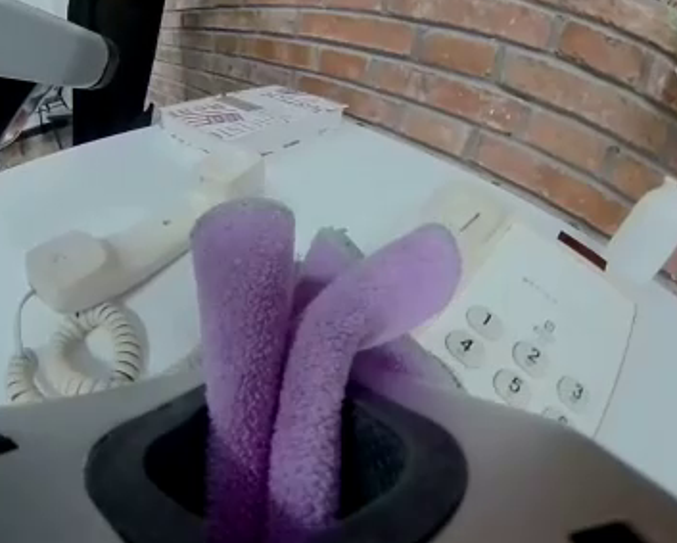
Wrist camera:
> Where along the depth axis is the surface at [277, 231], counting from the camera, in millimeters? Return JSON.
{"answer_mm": 94}
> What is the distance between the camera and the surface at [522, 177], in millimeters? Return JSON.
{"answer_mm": 370}
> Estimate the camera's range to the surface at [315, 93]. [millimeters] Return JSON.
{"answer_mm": 486}
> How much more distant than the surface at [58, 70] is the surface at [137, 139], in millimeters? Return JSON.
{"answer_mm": 251}
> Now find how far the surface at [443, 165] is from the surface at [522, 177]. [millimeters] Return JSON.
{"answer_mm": 113}
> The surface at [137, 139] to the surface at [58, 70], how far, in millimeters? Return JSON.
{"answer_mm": 322}
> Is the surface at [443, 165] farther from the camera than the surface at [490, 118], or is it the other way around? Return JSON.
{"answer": "surface at [443, 165]"}
